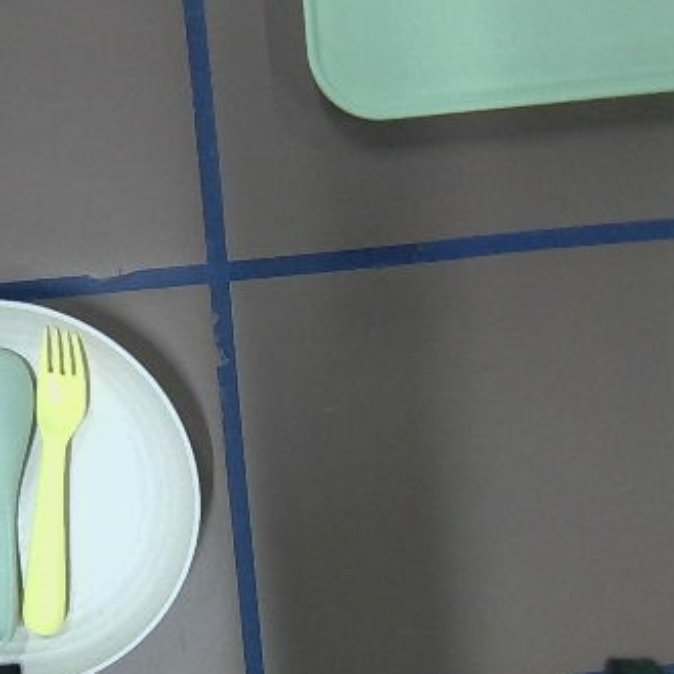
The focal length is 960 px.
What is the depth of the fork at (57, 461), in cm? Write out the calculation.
Real span: about 15.8 cm
Edge pixels: (47, 634), (65, 332)
Apparent span = sqrt((65 - 47)^2 + (634 - 332)^2) = 303 px
Depth = focal length * real span / apparent span = 960 * 15.8 / 303 = 50.1 cm
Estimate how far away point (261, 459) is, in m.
0.504
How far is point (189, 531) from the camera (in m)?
0.503
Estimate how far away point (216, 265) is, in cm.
48.3
